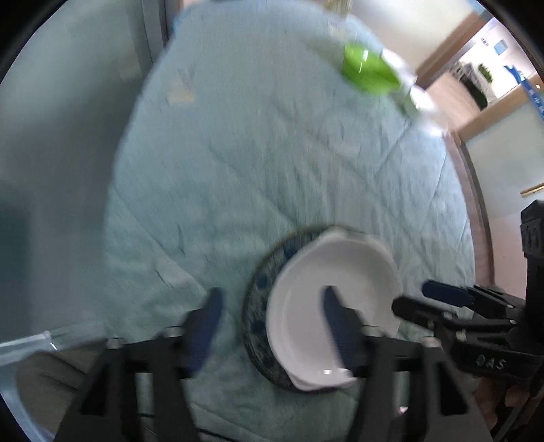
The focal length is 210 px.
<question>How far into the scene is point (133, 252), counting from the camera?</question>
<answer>20 cm</answer>
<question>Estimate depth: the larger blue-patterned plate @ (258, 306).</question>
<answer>20 cm</answer>
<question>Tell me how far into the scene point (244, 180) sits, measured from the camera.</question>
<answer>24 cm</answer>
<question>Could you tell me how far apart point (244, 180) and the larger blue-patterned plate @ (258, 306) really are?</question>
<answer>14 cm</answer>
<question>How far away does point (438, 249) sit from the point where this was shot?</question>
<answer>28 cm</answer>
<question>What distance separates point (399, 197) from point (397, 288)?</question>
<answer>15 cm</answer>
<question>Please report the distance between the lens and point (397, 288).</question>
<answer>21 cm</answer>
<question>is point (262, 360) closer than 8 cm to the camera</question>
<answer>No</answer>
